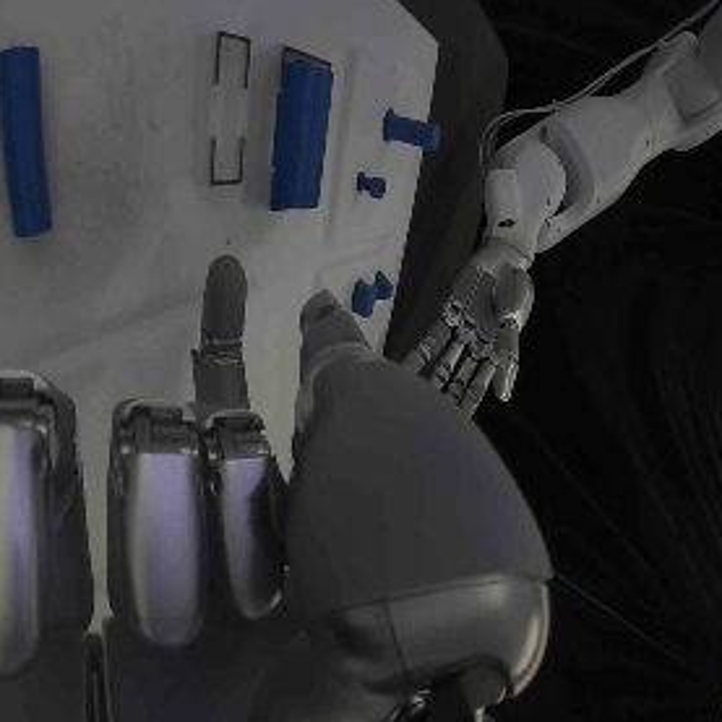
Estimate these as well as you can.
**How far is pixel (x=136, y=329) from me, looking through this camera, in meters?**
approximately 0.141 meters

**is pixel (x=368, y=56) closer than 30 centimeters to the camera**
yes

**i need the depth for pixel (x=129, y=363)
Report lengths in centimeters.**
approximately 13.0 centimeters

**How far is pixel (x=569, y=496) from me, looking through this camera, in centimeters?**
approximately 83.1 centimeters

